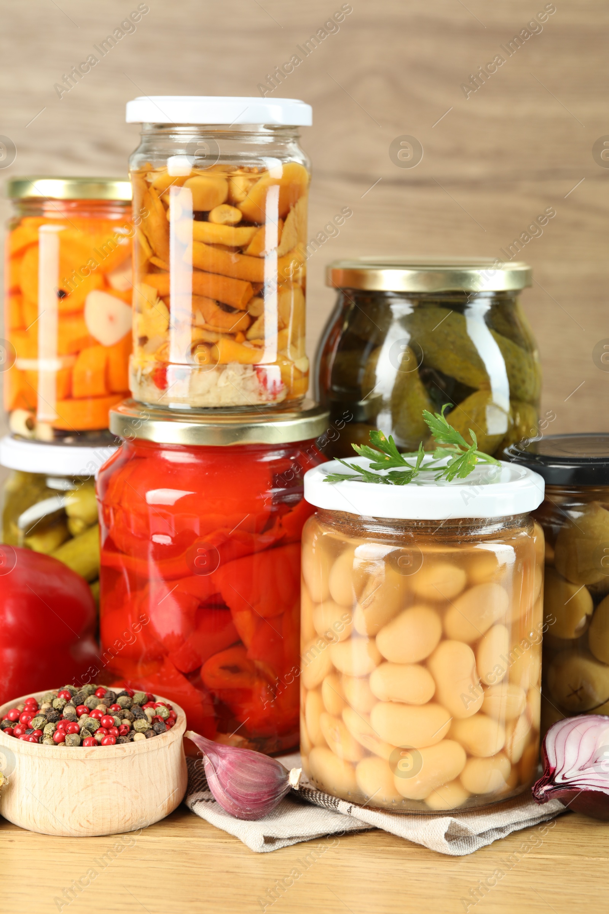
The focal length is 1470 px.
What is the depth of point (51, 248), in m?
0.646
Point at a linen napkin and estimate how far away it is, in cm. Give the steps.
Pixel: (349, 816)
Opposite edges: (187, 805), (562, 811)
Span in the image = sqrt((562 - 187)**2 + (811 - 805)**2) = 375 px
True span ~ 13.7 cm
Depth = focal length * true span / span in the image = 1470 * 13.7 / 375 = 53.7 cm
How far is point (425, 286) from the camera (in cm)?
60.7
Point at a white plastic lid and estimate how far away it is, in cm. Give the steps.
Pixel: (428, 492)
Opposite edges: (304, 492), (541, 492)
Span in the image = 541 - 304 = 237 px
True span ~ 8.5 cm
Depth = focal length * true span / span in the image = 1470 * 8.5 / 237 = 52.7 cm
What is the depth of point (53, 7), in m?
0.789
